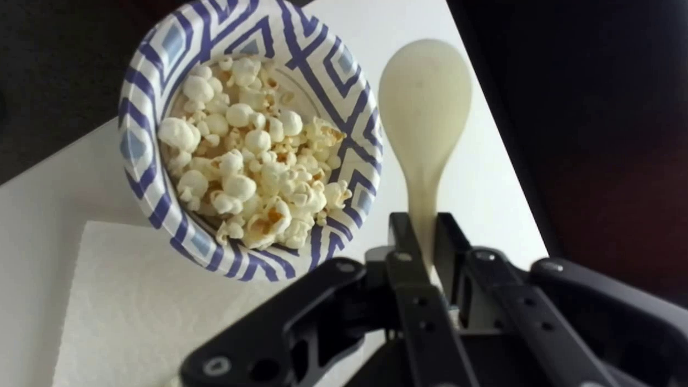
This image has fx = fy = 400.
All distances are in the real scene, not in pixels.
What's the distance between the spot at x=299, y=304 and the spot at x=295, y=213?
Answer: 12.4 centimeters.
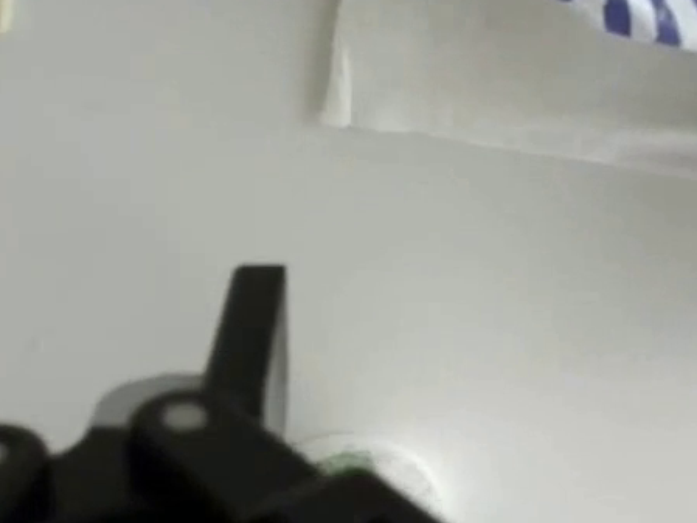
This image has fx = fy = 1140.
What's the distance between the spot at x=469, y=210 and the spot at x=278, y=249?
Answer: 5.4 centimeters.
